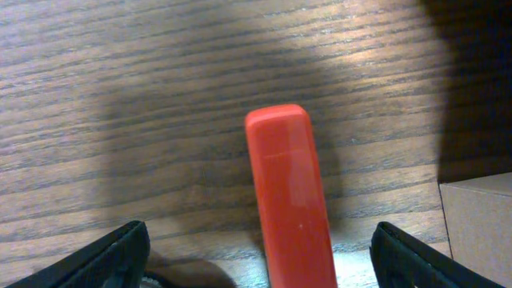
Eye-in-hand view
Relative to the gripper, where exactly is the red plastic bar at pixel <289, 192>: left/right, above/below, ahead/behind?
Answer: right by 1.0 cm, up by 2.7 cm, back by 0.9 cm
